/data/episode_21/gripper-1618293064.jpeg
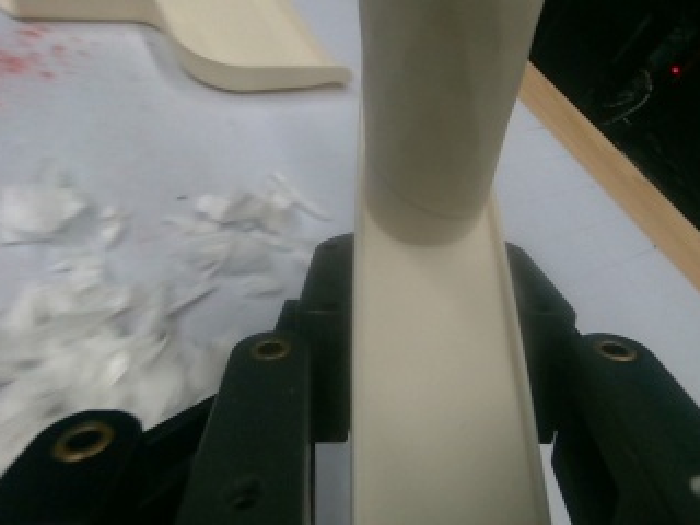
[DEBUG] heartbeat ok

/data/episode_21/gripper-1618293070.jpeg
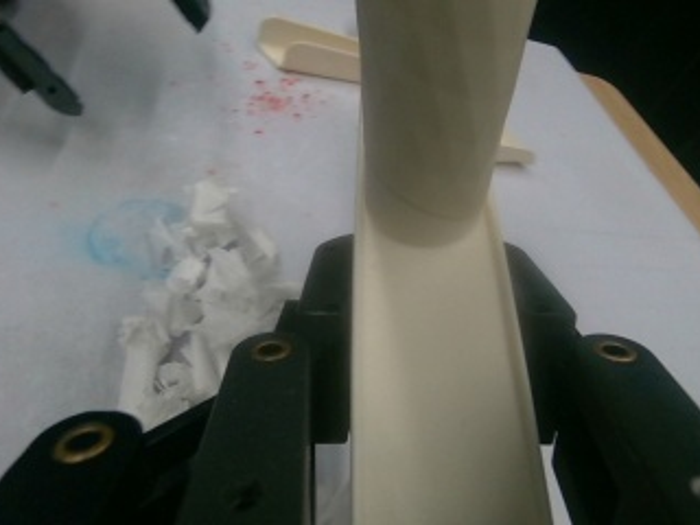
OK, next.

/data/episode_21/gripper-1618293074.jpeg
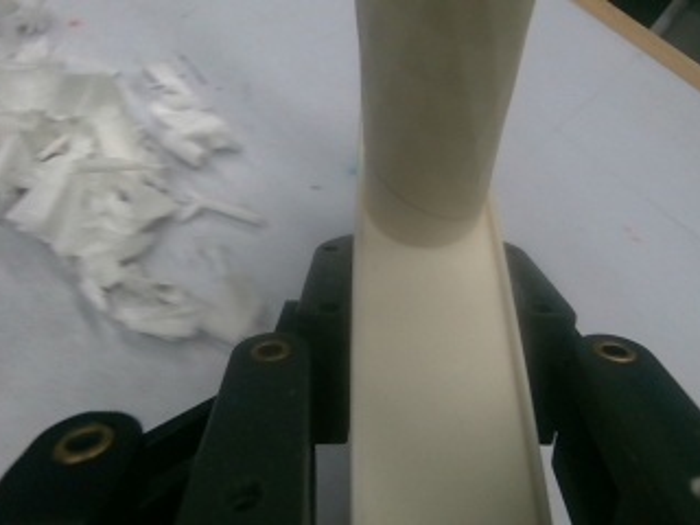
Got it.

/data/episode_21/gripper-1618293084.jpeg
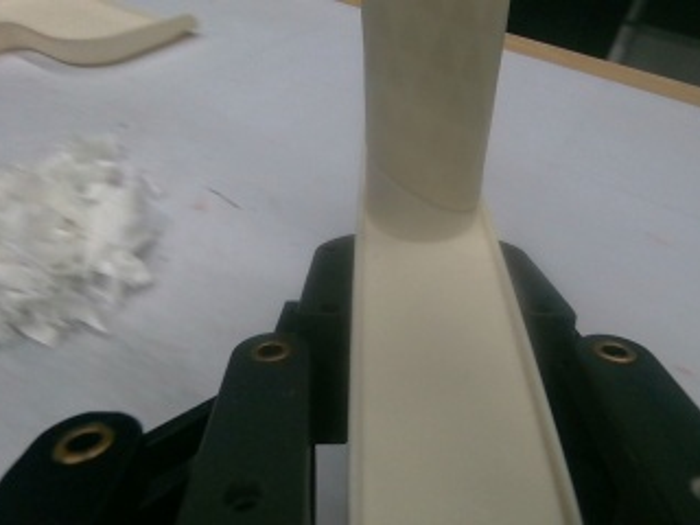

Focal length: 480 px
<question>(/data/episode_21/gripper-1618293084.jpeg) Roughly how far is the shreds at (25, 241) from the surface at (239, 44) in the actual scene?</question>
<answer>They're about 25.7 centimeters apart.</answer>
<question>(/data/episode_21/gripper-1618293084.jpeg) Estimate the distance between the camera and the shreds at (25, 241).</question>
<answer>I'd estimate 18.1 centimeters.</answer>
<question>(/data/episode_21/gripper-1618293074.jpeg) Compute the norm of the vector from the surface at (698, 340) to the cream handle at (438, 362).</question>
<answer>My estimate is 18.6 centimeters.</answer>
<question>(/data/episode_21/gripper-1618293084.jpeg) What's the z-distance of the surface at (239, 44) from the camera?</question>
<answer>Somewhere near 37.7 centimeters.</answer>
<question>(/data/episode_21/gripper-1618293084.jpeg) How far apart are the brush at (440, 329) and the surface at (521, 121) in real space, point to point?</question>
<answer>I get 27.4 centimeters.</answer>
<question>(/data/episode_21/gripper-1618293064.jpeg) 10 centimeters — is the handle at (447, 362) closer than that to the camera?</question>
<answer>Yes.</answer>
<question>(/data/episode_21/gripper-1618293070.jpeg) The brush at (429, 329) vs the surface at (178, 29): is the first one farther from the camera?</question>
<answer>No.</answer>
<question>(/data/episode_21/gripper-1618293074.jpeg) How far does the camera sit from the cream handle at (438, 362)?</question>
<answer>The camera is 7.5 centimeters from the cream handle at (438, 362).</answer>
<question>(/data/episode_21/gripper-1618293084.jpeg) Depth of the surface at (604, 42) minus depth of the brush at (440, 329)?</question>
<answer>134.6 centimeters more distance.</answer>
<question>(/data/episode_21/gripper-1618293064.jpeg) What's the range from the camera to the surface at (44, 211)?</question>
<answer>The depth is 20.0 centimeters.</answer>
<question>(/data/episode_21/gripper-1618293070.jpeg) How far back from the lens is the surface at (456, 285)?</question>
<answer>The depth is 8.6 centimeters.</answer>
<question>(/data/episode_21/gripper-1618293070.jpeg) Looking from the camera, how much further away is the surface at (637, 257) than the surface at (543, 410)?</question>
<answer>Approximately 23.4 centimeters.</answer>
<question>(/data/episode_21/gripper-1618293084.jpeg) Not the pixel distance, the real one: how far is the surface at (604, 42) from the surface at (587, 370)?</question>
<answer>It's about 170.6 centimeters.</answer>
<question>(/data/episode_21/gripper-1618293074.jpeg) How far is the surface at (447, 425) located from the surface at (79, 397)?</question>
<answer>My estimate is 11.2 centimeters.</answer>
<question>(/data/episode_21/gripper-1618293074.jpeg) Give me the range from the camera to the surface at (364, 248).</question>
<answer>Close to 9.2 centimeters.</answer>
